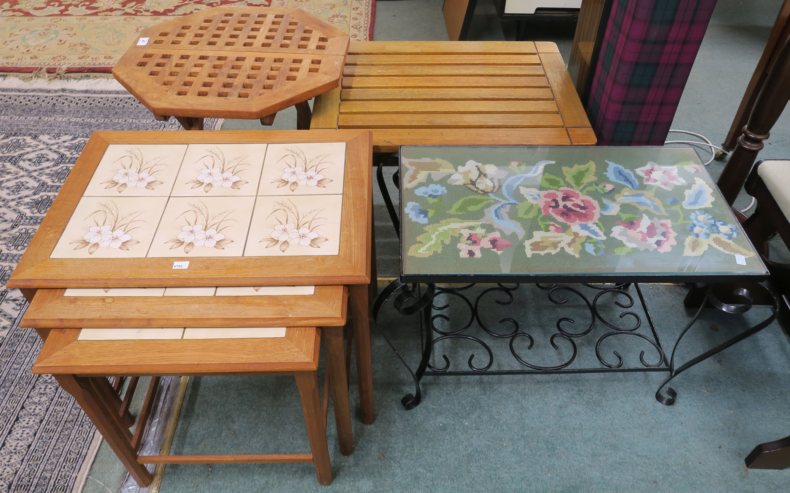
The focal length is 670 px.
* **foreground pick, the slatted wooden folding table located at <455, 96> vs the wrought iron table located at <566, 247>:** the wrought iron table
* **the teak tile top table located at <207, 212> major axis length:** 49cm
* **the teak tile top table located at <207, 212> range from camera:** 100cm
